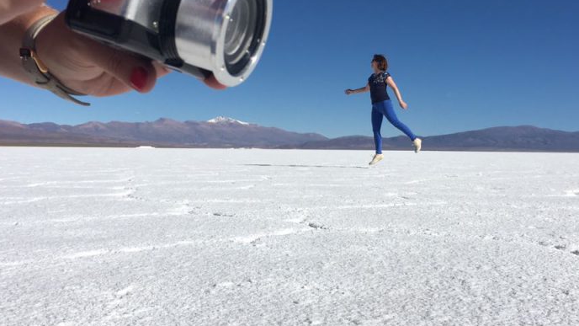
1. Of the silver bracelet and the silver camera lens, which lies nearer to the camera? Reply in plain English.
the silver camera lens
